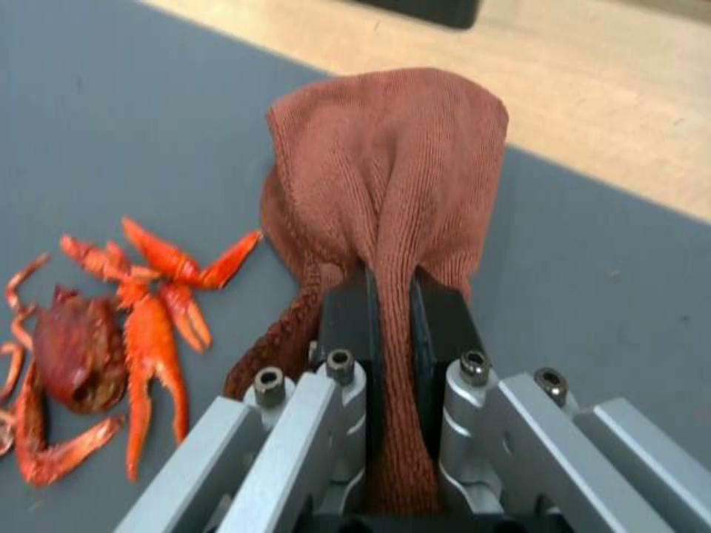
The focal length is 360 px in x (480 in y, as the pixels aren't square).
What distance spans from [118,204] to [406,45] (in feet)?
0.865

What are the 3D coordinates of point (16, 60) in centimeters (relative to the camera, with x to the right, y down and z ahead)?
(-28.1, -12.9, 29.6)

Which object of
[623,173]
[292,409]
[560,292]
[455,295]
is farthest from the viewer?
[623,173]

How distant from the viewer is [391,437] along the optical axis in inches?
3.90

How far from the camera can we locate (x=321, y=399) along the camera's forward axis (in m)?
0.075

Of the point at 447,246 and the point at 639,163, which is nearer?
the point at 447,246

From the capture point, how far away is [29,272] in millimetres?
184

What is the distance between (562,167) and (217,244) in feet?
0.752

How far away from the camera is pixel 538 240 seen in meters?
0.210

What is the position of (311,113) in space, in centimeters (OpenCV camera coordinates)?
(-2.0, -5.2, 16.0)

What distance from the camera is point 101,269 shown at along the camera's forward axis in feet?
0.605

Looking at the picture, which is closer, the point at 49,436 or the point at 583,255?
the point at 49,436

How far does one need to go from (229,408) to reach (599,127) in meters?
0.314

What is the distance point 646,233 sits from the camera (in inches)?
8.55

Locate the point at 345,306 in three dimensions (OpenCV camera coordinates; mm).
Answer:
(-3, 9, 106)

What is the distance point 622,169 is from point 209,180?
28.1 cm

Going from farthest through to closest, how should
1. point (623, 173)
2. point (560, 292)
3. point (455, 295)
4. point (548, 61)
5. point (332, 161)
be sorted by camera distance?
point (548, 61), point (623, 173), point (560, 292), point (332, 161), point (455, 295)

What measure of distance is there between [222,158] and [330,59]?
0.134m

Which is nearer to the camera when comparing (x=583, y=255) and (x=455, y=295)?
(x=455, y=295)

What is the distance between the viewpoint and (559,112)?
289mm

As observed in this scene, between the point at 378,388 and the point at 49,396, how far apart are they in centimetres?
14.9

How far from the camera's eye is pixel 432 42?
1.133 ft

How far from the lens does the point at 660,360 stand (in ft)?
0.560
